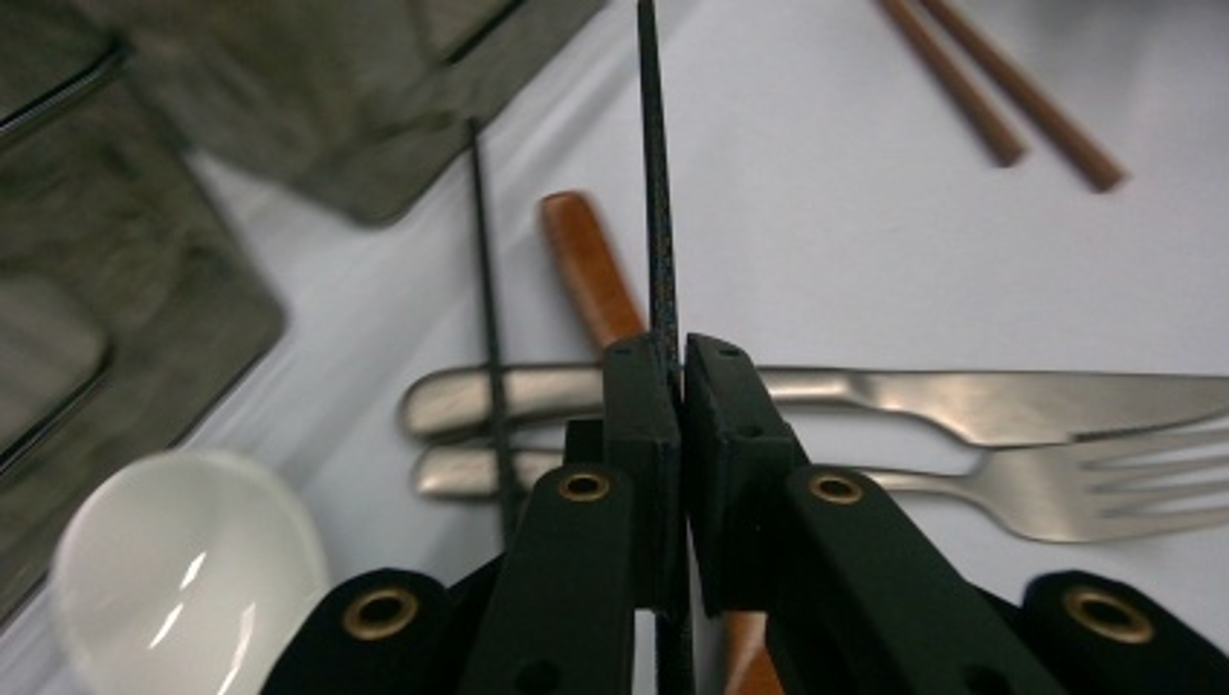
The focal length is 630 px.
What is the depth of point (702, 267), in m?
0.181
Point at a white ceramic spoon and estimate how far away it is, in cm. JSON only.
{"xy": [189, 577], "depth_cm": 11.9}
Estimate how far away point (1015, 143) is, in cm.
21.0
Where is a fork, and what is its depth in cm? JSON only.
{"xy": [1059, 496], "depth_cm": 14.7}
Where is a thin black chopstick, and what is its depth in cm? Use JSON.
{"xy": [508, 490], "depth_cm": 14.1}
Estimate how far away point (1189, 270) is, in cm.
19.0
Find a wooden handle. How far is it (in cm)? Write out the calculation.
Pixel: (575, 233)
Edge pixels: (562, 279), (613, 256)
Size in the image = √((613 - 562)² + (279 - 256)²) = 56 px
Actual size ≈ 1.4 cm
Distance from the camera = focal length × actual size / size in the image = 630 × 1.4 / 56 = 15.8 cm
